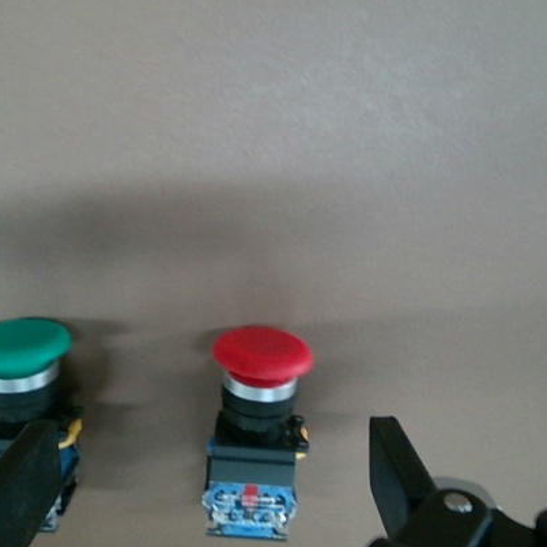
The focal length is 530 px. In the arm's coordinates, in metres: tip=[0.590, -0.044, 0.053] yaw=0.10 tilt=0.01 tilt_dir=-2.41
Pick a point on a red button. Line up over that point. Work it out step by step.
Red button: at (263, 357)
Spot straight below the gripper: (221, 378)
Error right in the picture ~ 0.016 m
Error up in the picture ~ 0.008 m
Picture right, in the arm's axes = (cos(yaw), sin(yaw)) = (cos(0.10), sin(0.10)) = (0.995, 0.100)
Picture up, in the arm's axes = (-sin(yaw), cos(yaw)) = (-0.100, 0.995)
Move = error right * picture right + error up * picture up = 0.016 * (0.995, 0.100) + 0.008 * (-0.100, 0.995) = (0.015, 0.010) m
New position = tip + move = (0.590, -0.044) + (0.015, 0.010) = (0.605, -0.034) m
Distance to move = sqrt(0.015**2 + 0.010**2) = 0.018 m
Already lined up (within 0.02 m)? 0.018 < 0.02, so yes
